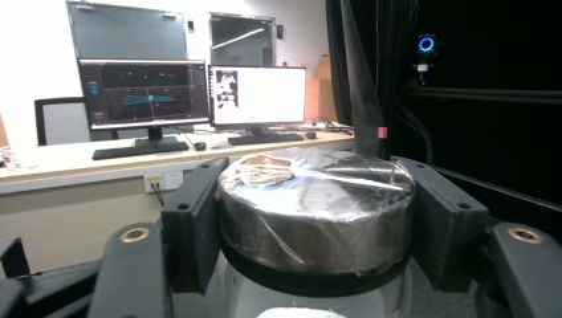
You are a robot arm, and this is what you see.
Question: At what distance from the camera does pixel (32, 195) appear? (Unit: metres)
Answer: 1.10 m

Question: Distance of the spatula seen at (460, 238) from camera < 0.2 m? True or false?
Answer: spatula not visible

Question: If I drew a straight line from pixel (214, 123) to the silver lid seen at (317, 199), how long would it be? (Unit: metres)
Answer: 1.67 m

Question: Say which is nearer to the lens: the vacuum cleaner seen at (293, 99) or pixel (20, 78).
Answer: vacuum cleaner not found

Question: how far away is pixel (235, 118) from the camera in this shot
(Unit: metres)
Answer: 1.71 m

